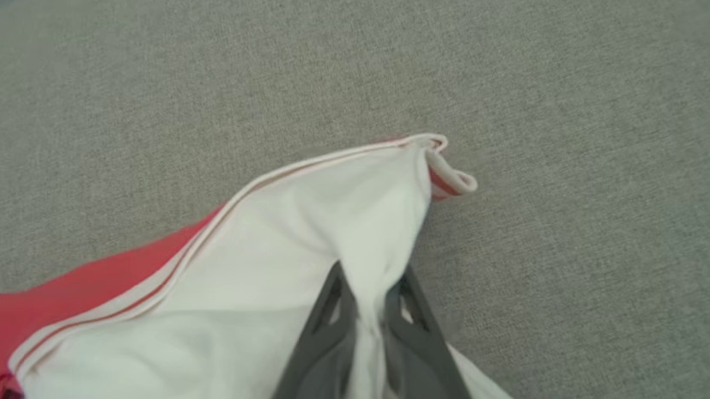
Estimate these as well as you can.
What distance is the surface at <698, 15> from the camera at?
0.203 m.
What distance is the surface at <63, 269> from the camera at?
0.197 m.
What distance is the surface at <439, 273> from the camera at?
0.170 m.
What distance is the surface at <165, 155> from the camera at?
0.212 m.
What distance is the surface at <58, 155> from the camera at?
0.225 m.
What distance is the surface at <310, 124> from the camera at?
0.205 m.
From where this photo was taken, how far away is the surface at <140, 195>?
0.205 m.
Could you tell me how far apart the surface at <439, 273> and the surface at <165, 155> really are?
0.145 m.
